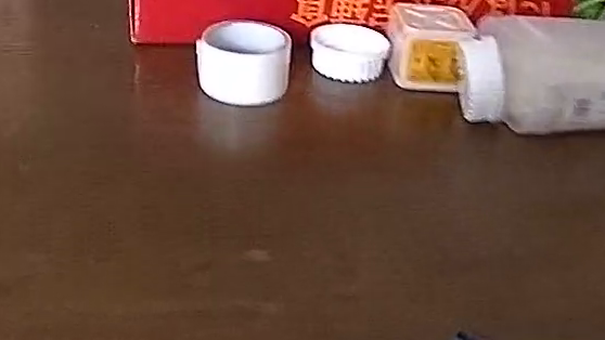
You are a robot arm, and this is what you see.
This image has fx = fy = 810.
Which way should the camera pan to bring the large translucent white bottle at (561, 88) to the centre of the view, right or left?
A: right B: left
A

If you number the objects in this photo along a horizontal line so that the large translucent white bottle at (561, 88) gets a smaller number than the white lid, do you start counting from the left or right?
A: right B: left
A

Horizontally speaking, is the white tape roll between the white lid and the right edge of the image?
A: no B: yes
A

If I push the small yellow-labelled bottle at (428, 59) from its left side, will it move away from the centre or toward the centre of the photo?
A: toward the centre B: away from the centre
B

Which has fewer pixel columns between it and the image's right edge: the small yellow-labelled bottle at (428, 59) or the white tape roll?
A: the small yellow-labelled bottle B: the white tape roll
A

